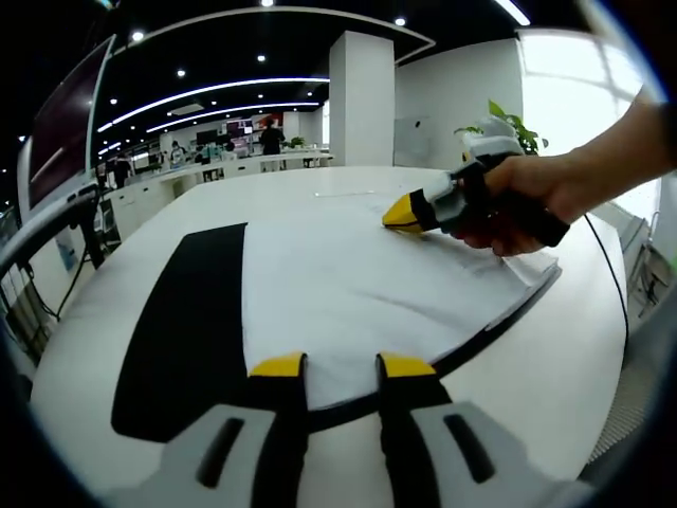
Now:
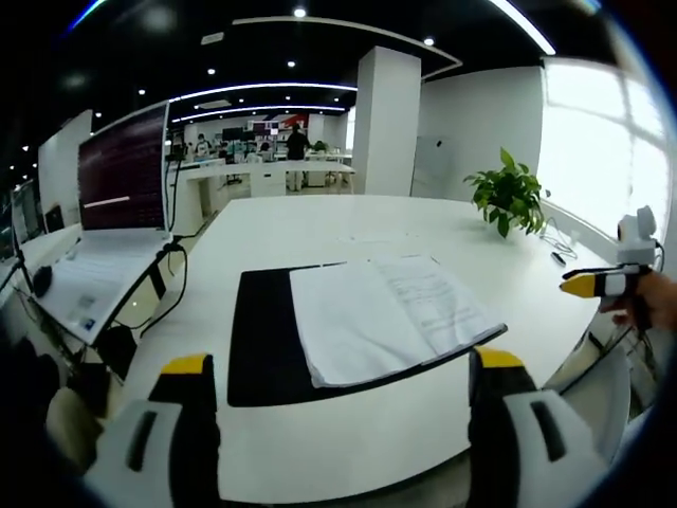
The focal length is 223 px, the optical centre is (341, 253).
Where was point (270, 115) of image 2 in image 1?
[244, 117]
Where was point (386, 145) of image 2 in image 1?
[364, 129]
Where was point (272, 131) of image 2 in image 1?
[246, 130]
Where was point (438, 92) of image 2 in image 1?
[414, 74]
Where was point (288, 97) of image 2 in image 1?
[260, 96]
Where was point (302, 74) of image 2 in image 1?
[272, 69]
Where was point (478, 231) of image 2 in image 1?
hidden
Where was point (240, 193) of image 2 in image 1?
hidden
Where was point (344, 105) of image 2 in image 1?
[318, 99]
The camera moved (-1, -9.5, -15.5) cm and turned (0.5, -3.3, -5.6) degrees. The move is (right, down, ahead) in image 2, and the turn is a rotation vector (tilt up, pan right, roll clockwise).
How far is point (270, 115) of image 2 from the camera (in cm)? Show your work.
Match in image 1: (244, 117)
Lens distortion: too large to triangulate
Estimated depth ≈ 545.7 cm
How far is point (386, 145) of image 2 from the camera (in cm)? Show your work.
Match in image 1: (364, 129)
Lens distortion: too large to triangulate
Estimated depth ≈ 268.3 cm
